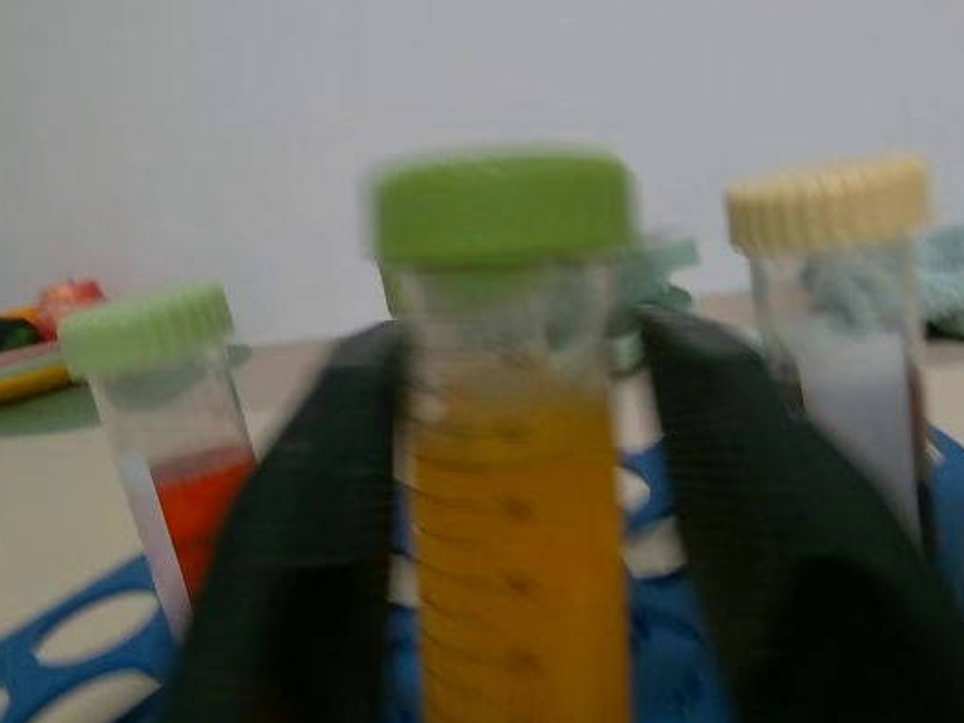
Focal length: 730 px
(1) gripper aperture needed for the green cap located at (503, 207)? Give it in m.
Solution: 0.013 m, roughly.
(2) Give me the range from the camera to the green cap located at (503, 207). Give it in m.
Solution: It's about 0.083 m away.
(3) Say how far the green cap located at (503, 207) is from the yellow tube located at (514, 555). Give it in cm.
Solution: Around 4.2 cm.
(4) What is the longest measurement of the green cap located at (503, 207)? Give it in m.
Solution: Looks like 0.032 m.
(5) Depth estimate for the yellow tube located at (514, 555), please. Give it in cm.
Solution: The depth is 8.9 cm.
